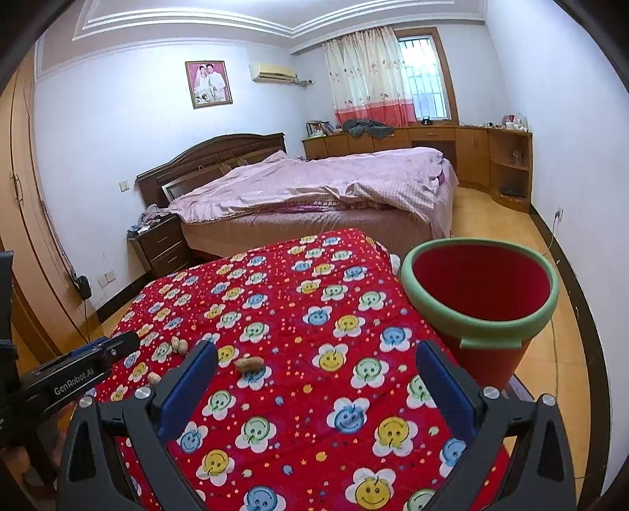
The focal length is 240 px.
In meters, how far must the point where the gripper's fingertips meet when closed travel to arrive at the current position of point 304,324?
0.176

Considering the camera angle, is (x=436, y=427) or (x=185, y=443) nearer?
(x=436, y=427)

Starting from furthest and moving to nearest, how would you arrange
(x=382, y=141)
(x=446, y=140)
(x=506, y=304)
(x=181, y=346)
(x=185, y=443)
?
(x=382, y=141) → (x=446, y=140) → (x=506, y=304) → (x=181, y=346) → (x=185, y=443)

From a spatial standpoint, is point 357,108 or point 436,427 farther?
point 357,108

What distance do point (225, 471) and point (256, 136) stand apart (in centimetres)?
318.3

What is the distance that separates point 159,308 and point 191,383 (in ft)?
1.424

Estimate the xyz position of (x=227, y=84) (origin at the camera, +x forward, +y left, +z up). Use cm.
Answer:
(211.5, 106.3, 229.1)

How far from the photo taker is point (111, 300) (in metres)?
1.563

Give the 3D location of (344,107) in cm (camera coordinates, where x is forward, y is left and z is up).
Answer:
(303.8, -43.6, 252.8)

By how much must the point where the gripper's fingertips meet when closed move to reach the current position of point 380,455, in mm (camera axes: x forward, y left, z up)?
(17, -50, -107)

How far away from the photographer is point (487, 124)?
208.7 cm

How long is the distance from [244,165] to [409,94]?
7.959 feet

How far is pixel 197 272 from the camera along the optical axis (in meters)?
0.519

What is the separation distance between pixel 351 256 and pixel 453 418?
37.1 centimetres

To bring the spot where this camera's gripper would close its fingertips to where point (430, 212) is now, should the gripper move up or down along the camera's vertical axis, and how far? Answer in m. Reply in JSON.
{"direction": "up", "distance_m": 0.261}

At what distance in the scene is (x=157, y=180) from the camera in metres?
1.774

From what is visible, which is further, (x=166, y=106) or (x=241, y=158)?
(x=241, y=158)

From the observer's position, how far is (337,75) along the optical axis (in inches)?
108.39

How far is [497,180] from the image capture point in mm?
1928

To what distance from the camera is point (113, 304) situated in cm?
158.8

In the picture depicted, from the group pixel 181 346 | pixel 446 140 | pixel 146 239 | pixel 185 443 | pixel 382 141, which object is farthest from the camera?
pixel 382 141

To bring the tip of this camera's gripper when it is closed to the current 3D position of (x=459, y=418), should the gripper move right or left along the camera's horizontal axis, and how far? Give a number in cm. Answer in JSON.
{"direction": "right", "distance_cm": 4.8}

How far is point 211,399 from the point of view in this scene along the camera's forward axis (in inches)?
8.73

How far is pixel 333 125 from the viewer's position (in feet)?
10.951

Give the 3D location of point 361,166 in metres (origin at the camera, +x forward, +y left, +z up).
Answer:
(1.573, -0.322, 0.753)

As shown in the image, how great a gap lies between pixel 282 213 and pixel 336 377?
1.053 m

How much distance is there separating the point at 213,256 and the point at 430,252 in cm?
166.5
